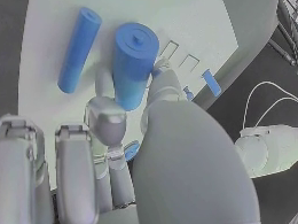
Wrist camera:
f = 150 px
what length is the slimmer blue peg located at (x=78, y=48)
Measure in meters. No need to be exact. 0.05 meters
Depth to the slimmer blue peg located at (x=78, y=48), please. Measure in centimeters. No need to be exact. 9 centimeters
